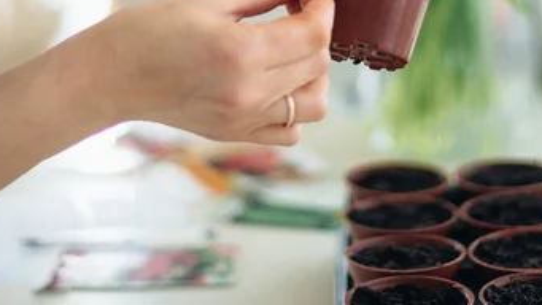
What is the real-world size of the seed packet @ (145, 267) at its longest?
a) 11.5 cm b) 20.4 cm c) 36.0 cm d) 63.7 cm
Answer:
a
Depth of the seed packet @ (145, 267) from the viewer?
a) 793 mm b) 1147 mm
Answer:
b
